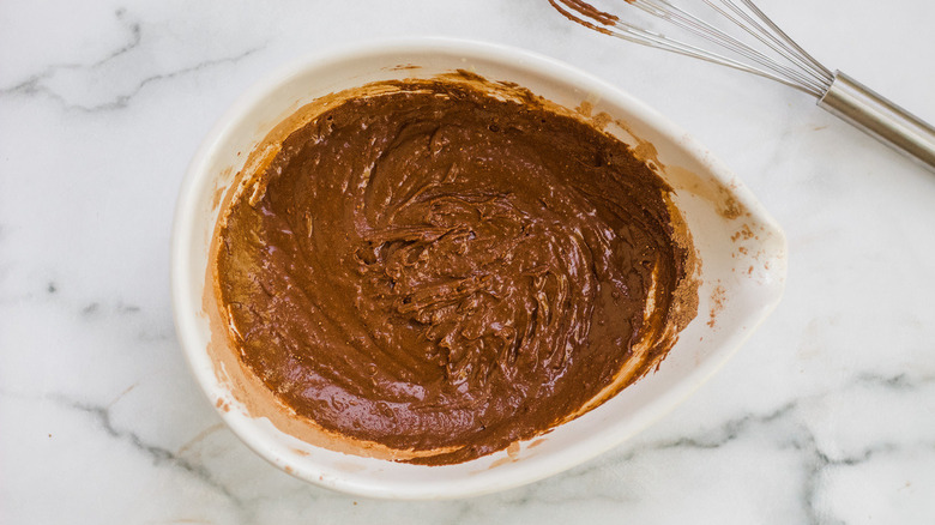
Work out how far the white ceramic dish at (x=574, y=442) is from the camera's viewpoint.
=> Estimated at 46.8 cm.
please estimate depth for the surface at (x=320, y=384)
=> That's 51.8 cm.
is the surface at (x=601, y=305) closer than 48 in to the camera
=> Yes
